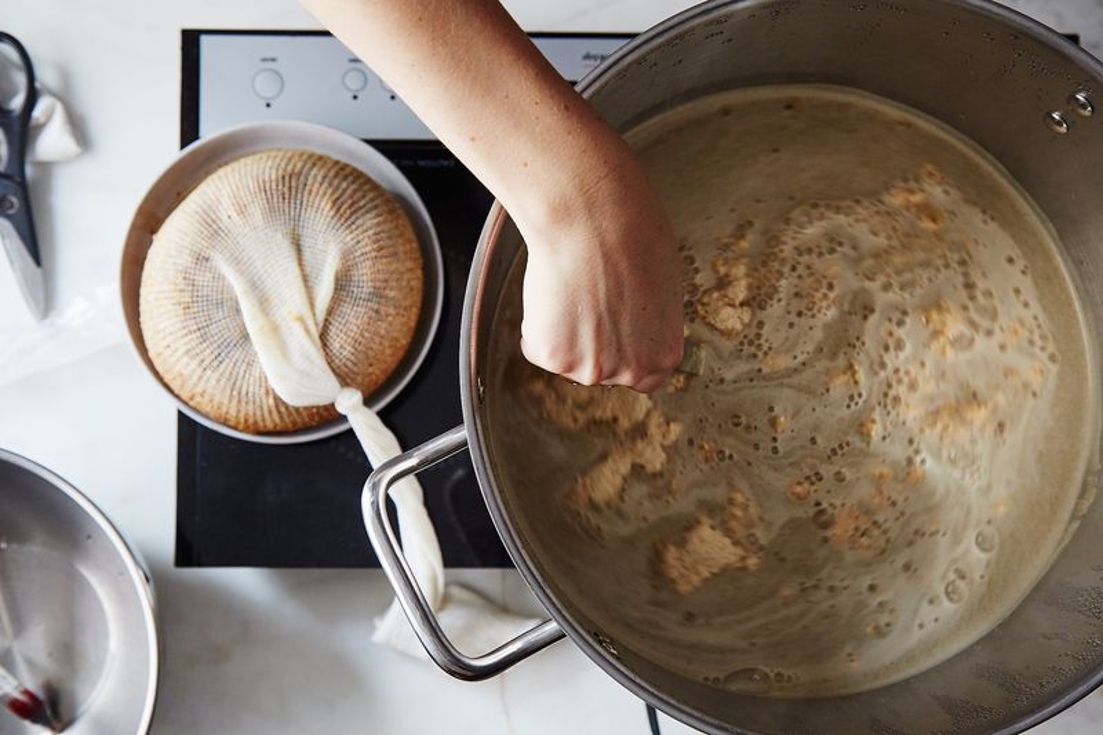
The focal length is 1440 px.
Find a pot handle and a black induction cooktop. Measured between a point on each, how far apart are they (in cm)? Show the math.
Pot handle: pixel (410, 584), depth ≈ 79.5 cm
Black induction cooktop: pixel (429, 406), depth ≈ 93.3 cm
Difference in the image plane ≈ 9.4 cm
Depth difference = 93.3 - 79.5 = 13.8 cm
Total distance = sqrt(difference in the image plane^2 + depth difference^2) = sqrt(9.4^2 + 13.8^2) = 16.7 cm
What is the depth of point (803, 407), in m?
0.870
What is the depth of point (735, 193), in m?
0.873
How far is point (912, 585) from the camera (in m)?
0.872
